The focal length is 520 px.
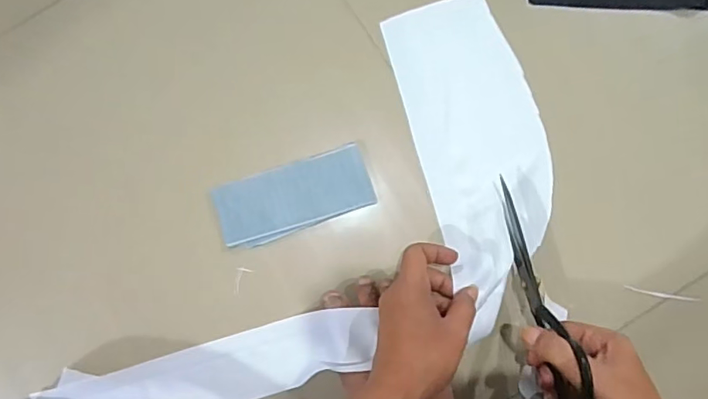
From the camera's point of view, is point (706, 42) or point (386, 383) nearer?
point (386, 383)

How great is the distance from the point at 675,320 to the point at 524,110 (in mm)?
421

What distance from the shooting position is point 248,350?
1.720 feet

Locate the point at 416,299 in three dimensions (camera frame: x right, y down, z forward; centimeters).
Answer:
(5.3, 8.5, 44.5)

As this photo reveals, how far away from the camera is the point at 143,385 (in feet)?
1.690

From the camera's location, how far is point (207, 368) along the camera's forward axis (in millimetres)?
524

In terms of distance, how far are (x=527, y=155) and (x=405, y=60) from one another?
155mm

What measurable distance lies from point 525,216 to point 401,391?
231 millimetres

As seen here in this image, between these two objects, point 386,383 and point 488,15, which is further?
point 488,15

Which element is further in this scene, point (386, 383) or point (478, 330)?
point (478, 330)

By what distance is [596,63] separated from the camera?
54.6 centimetres

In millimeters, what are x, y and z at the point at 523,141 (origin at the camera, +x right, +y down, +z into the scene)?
(169, -58, 534)

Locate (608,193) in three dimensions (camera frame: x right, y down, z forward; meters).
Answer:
(0.262, -0.006, 0.554)

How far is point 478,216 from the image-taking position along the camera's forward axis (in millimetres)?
531

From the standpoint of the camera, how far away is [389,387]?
1.314ft

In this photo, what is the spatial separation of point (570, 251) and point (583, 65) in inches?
7.52

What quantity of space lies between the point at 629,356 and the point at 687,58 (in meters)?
0.315

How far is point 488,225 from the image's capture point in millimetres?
527

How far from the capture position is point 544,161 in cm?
53.5

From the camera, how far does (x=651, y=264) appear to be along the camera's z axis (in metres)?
0.541

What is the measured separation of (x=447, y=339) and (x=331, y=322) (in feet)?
0.383
